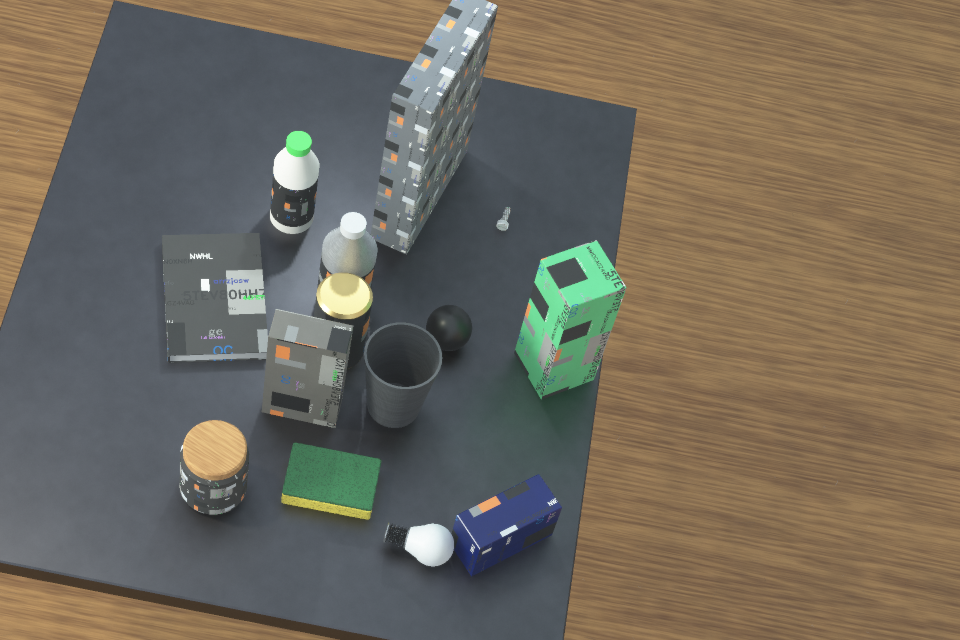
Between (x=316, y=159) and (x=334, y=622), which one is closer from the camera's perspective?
(x=334, y=622)

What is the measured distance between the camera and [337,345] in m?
2.208

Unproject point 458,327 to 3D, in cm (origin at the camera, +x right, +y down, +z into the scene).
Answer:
(-2.6, 0.9, 238.5)

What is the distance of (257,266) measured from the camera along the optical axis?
7.987 ft

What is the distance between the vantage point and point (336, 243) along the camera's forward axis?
91.22 inches

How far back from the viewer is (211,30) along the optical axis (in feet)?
8.703

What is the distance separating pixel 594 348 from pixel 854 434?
3.730 ft

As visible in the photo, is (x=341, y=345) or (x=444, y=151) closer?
(x=341, y=345)

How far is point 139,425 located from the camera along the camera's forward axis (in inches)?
90.98

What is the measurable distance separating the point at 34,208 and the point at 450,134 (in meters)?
1.205

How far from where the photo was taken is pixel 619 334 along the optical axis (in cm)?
340.9

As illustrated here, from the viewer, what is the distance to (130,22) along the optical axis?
2.641 metres

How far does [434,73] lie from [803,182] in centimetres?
151.0

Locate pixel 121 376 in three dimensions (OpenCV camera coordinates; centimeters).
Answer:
(-42.7, 6.7, 234.3)

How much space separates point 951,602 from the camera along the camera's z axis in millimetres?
3211

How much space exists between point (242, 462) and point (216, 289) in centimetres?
29.4

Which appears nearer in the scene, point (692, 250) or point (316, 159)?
point (316, 159)

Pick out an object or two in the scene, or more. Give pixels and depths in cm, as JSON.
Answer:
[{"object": "bulb", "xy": [423, 542], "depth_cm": 223.0}, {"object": "box", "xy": [569, 318], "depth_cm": 225.6}]
